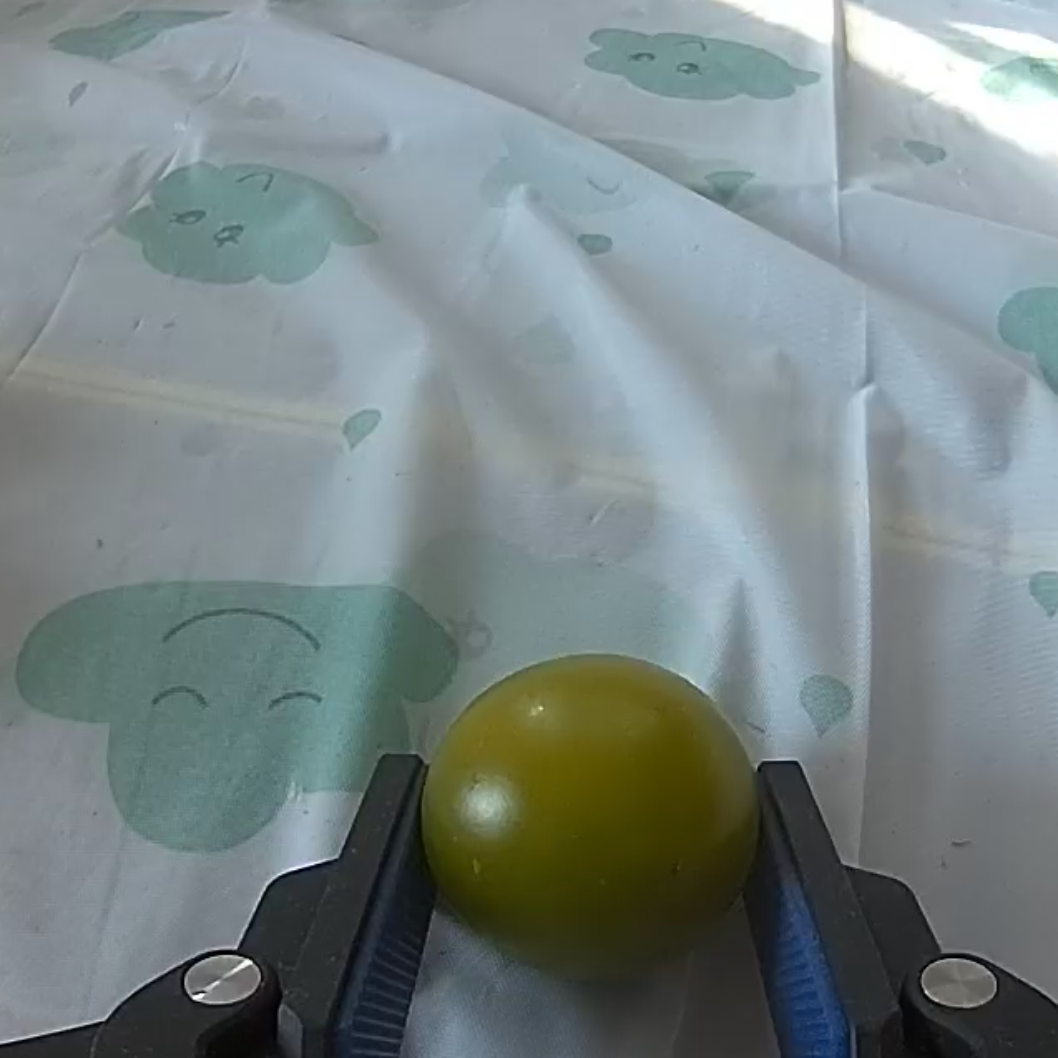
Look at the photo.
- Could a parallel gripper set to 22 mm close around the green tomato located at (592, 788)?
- No.
